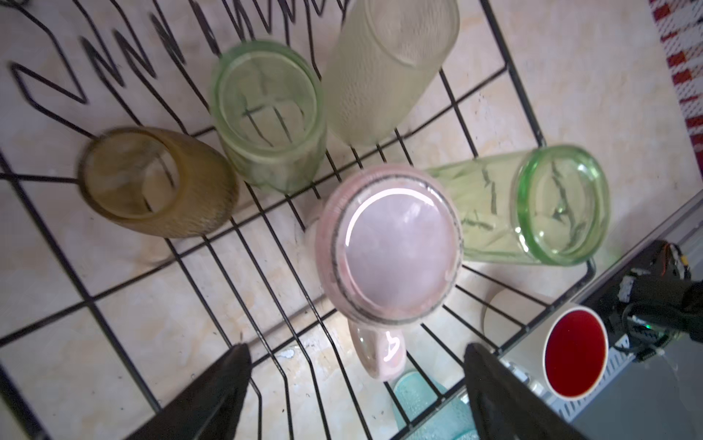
**The gripper should point straight at the dish rack at (x=108, y=72). How far must it move in each in-plane direction? Reply in plain English.**
Lining up the fingers on the dish rack at (x=108, y=72) means moving them 20.8 cm to the left and 9.7 cm up.

**How far does the camera sit from the dish rack at (x=108, y=72)? Reply in plain English.**
Along the camera's viewing axis, the dish rack at (x=108, y=72) is 20.9 cm out.

